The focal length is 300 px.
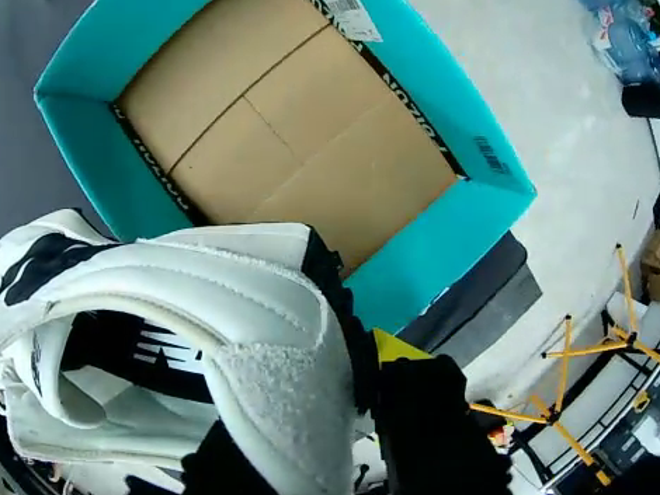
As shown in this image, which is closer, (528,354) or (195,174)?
(195,174)

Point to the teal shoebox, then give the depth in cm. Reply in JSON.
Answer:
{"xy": [152, 14], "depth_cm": 20.0}

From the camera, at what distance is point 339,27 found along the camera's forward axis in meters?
0.27

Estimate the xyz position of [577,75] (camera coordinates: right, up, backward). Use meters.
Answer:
(1.377, 0.932, -0.983)

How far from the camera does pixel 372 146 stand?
32.6 centimetres

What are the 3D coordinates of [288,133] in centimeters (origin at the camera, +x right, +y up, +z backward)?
(-4.9, 12.9, -31.8)

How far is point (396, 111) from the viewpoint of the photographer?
1.028ft

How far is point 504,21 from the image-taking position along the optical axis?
0.88 m

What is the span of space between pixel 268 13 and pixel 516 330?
68.26 inches

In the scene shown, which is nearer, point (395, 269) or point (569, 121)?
point (395, 269)

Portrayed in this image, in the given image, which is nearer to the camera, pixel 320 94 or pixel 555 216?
pixel 320 94

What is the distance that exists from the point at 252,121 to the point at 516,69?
4.321ft

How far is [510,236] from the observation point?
383 millimetres

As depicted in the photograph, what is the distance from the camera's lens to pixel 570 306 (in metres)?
1.38

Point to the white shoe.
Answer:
[174, 341]

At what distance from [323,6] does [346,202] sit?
0.24 m

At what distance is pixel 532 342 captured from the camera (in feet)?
4.65

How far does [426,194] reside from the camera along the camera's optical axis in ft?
1.14

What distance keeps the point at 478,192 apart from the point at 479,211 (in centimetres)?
3.4
